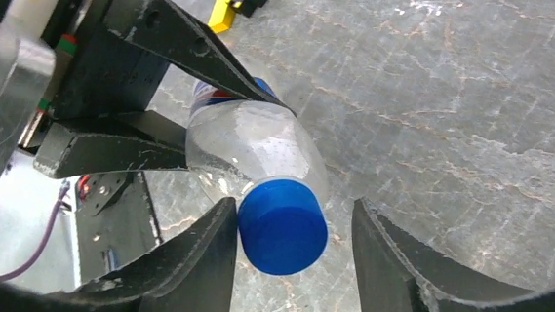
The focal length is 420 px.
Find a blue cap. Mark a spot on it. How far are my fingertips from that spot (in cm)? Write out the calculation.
Where the fingertips would meet: at (294, 204), depth ≈ 15.0 cm
Blue cap: at (282, 225), depth ≈ 13.5 cm
Forward = object depth − fingertip depth = 13.5 − 15.0 = -1.5 cm
Right of the fingertips ≈ -0.4 cm
Down from the fingertips ≈ 0.5 cm
Straight-line distance = √(forward² + right² + down²) = √((-1.5)² + (-0.4)² + 0.5²) = 1.6 cm
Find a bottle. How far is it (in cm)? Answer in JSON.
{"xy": [254, 159], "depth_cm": 16.7}
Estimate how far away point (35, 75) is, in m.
0.108
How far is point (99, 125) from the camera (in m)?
0.178
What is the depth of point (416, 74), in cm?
29.0
